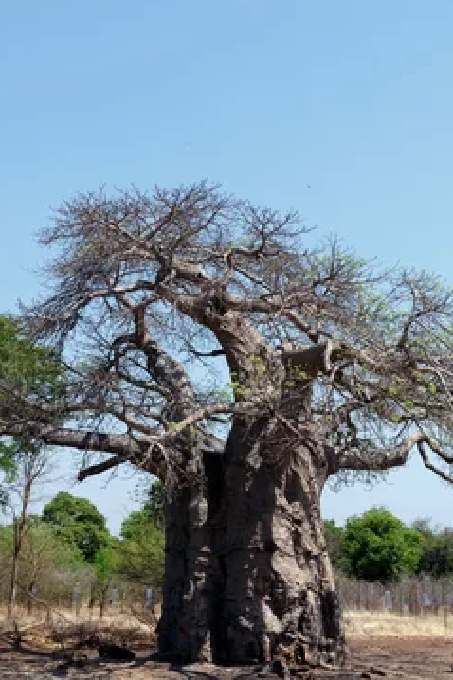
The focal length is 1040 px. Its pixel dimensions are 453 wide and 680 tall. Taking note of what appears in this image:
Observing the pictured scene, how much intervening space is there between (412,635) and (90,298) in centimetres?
1149

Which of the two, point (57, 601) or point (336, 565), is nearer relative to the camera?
point (57, 601)

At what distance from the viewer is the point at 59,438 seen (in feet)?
45.9

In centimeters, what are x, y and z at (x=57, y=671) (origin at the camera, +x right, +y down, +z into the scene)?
(-214, 421, 1319)

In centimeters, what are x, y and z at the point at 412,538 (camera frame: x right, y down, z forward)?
(692, 743, 3899)

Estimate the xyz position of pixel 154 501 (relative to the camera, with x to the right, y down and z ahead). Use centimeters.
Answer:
(-126, 281, 1809)

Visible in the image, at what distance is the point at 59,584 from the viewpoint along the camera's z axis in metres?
26.6

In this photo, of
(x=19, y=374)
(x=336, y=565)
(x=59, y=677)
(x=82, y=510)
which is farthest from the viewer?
(x=82, y=510)

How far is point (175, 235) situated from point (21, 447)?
12.0 feet

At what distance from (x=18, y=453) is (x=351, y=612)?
13.1m

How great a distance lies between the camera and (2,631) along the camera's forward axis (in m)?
17.4

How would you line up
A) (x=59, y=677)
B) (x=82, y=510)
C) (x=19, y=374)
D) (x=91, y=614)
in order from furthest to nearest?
(x=82, y=510), (x=91, y=614), (x=19, y=374), (x=59, y=677)

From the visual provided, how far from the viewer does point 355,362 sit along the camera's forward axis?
13894 millimetres

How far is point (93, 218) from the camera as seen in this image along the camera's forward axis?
1375cm

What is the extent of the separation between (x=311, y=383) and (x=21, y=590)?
44.5 ft

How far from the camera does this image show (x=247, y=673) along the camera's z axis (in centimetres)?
1266

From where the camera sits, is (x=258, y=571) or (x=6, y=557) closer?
(x=258, y=571)

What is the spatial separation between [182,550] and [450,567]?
2854 centimetres

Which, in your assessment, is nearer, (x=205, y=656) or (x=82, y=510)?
(x=205, y=656)

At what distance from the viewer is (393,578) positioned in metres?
35.8

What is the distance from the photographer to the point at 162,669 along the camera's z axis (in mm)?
13028

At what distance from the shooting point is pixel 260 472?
1389 centimetres

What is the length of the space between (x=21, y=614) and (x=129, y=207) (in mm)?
12982
